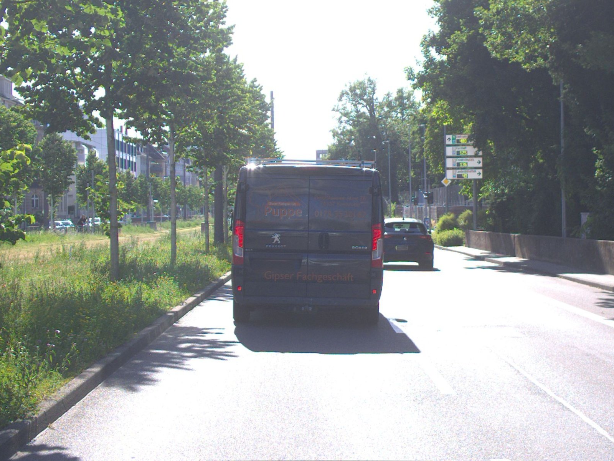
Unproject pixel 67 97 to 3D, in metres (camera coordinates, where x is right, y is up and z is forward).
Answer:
(-4.04, 2.23, 22.21)

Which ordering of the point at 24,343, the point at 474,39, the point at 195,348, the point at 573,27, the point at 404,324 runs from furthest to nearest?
the point at 474,39, the point at 573,27, the point at 404,324, the point at 195,348, the point at 24,343

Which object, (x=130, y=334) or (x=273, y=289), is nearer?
(x=130, y=334)

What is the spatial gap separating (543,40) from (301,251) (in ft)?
64.9

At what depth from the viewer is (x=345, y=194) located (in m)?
16.9

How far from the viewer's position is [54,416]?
9.18m

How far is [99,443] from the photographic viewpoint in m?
8.80

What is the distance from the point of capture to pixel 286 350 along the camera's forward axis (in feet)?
47.5

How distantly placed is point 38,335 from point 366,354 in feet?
12.6

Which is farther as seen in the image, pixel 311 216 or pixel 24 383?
pixel 311 216

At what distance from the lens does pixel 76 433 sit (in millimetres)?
9161

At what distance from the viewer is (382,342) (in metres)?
15.7

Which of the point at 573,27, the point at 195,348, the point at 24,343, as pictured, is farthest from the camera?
the point at 573,27

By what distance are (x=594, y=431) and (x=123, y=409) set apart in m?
3.56

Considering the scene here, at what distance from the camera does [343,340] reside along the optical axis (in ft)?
52.3

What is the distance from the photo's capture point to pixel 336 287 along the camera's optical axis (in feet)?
55.3

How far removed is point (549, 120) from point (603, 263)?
17659 mm

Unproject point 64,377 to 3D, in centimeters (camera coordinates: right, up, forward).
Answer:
(-189, -114, 1028)

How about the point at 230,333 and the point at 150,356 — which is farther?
the point at 230,333

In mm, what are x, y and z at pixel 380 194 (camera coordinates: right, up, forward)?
(949, 451, 16842)

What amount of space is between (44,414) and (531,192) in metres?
45.2

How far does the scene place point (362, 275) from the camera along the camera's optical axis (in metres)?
16.8

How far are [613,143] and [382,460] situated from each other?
27.9m
